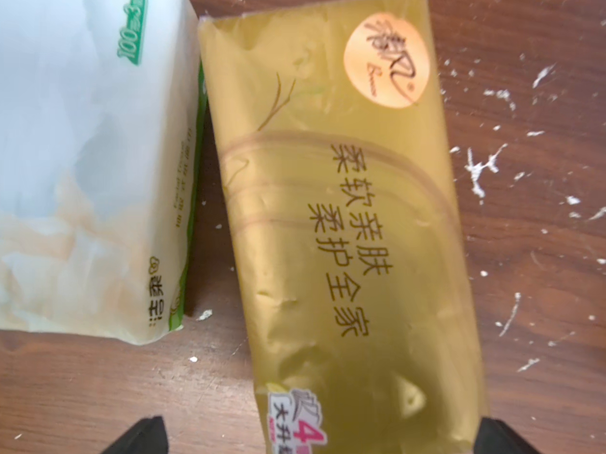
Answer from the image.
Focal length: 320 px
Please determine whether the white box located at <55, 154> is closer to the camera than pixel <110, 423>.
Yes.
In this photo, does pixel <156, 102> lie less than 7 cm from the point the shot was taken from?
No.
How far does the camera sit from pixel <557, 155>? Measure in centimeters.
18.8 cm.
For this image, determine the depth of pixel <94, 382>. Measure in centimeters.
17.0 cm.
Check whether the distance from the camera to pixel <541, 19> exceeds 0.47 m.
No.
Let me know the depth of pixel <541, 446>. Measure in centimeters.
18.0 cm.
